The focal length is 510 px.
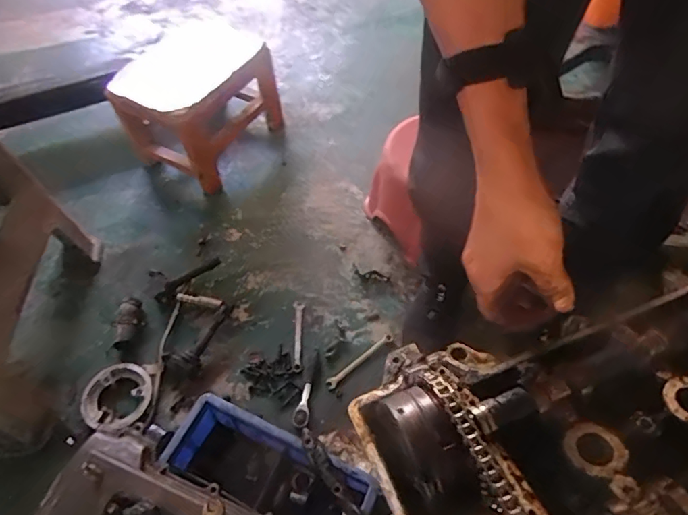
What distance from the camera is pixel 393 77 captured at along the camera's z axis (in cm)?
136.0

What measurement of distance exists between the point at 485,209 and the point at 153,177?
41.49 inches

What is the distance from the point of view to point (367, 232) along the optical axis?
1.12 meters

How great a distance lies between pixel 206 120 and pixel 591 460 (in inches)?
39.40

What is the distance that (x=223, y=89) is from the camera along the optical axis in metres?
1.09

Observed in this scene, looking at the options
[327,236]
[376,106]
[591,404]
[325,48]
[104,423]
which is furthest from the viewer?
[325,48]

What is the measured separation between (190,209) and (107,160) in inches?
12.10

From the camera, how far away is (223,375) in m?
0.93

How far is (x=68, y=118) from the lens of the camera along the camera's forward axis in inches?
49.26

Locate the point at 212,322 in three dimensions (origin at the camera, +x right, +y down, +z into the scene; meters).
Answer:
(-0.260, 0.129, 1.010)

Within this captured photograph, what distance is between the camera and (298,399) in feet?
2.91

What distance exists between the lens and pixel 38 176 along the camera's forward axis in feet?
3.99

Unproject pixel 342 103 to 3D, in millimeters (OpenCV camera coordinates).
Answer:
(-3, -410, 1356)

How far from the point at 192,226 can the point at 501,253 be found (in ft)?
3.07

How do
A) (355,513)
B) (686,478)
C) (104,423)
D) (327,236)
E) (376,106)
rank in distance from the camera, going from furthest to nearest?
(376,106) > (327,236) > (104,423) > (355,513) > (686,478)

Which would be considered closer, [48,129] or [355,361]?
[355,361]

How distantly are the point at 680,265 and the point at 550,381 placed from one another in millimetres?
788

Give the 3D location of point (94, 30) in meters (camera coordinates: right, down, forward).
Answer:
(-0.777, -0.707, 1.606)

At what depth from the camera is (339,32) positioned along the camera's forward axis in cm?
155.7

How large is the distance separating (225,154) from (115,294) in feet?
1.43

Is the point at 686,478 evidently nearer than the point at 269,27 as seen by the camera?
Yes

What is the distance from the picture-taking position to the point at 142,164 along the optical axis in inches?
51.26

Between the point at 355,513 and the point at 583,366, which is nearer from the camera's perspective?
the point at 583,366
